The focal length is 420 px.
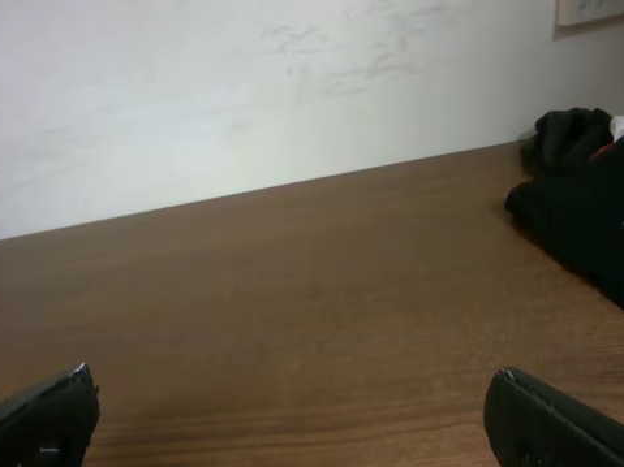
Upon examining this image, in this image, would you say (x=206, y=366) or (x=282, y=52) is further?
(x=282, y=52)

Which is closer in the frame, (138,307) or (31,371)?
(31,371)

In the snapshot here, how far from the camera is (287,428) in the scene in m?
0.28

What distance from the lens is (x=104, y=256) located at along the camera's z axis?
0.54 metres

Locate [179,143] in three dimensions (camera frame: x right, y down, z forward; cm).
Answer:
(-19.0, -12.8, 59.3)

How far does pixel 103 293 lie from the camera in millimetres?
464

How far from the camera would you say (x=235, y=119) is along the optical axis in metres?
0.58

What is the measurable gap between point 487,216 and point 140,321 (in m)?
0.38

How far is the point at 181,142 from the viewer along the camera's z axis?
23.32 inches

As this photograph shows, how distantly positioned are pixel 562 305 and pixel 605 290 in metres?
0.04

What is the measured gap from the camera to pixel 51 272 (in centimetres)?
52.9

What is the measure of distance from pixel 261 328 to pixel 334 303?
2.69 inches

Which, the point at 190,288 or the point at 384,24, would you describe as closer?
the point at 190,288

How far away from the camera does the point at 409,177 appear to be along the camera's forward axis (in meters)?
0.58

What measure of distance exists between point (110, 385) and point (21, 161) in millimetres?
426

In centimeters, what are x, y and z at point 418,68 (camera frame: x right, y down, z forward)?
(14.0, -21.9, 56.4)

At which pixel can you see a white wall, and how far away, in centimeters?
[203,90], 56.0 centimeters

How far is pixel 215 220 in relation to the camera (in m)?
0.57
